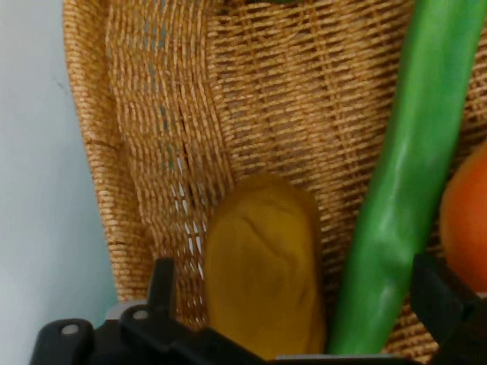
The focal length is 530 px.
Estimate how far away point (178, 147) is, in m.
0.278
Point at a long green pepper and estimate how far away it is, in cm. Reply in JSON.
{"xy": [404, 202], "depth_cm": 22.8}
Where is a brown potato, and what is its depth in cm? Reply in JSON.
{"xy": [266, 265], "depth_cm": 21.7}
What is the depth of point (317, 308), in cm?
21.9
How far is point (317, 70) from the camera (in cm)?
27.0
